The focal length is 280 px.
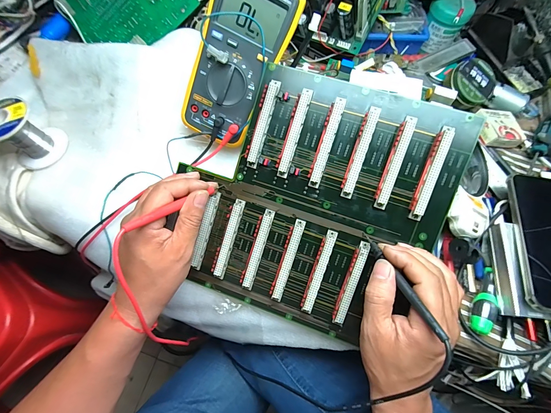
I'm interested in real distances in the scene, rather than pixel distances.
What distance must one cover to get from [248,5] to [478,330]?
16.95 inches

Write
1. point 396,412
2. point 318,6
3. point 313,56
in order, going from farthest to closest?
point 313,56 → point 318,6 → point 396,412

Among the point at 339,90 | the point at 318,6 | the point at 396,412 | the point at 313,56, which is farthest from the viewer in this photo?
the point at 313,56

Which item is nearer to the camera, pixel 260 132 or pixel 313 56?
pixel 260 132

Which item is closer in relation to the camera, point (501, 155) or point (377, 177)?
point (377, 177)

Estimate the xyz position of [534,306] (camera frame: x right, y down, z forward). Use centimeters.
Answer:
(26.4, 10.2, 29.0)

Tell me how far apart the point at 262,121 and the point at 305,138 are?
49mm

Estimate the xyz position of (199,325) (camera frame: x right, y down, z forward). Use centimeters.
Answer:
(-9.8, 15.4, 36.8)

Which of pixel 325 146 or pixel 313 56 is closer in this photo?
pixel 325 146

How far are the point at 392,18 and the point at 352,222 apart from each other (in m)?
0.362

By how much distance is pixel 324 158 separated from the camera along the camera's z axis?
292 mm

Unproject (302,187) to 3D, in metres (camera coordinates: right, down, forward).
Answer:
(0.029, -0.021, 0.309)

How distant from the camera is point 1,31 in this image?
16.84 inches

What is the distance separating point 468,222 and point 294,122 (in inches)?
8.84

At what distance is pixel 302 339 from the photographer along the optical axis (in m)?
0.339

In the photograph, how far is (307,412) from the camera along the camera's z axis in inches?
13.76

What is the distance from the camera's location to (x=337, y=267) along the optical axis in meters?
0.308

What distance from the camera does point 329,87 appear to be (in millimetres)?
295

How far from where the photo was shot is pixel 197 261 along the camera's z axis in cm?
32.8

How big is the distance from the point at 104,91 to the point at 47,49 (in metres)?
0.107

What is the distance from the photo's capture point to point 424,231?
11.39 inches

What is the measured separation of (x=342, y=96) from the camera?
0.293 m

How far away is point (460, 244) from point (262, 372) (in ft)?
0.981
